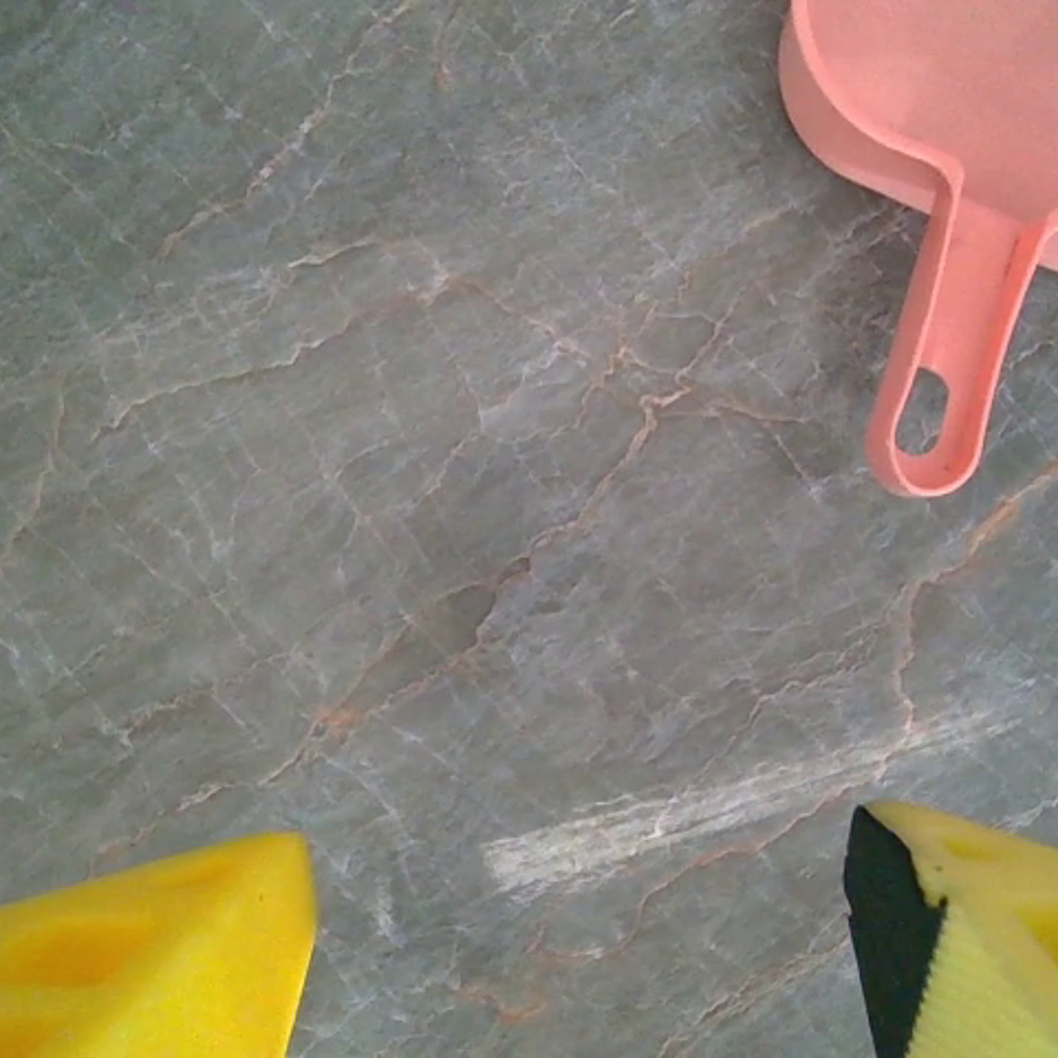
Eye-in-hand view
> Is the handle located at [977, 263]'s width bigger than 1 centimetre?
yes
